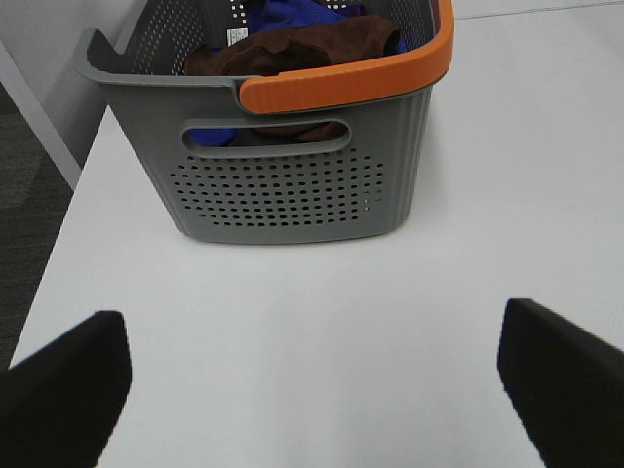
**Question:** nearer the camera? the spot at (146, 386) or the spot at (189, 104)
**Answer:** The spot at (189, 104)

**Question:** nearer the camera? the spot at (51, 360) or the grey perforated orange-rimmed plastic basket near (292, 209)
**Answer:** The spot at (51, 360)

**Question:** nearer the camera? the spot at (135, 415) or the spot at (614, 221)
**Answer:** The spot at (135, 415)

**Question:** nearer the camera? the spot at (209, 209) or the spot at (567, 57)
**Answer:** The spot at (209, 209)

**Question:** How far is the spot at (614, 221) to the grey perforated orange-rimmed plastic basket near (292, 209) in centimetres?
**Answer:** Around 29.2 cm

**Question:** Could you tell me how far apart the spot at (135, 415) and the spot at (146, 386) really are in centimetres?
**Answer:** Around 2.2 cm

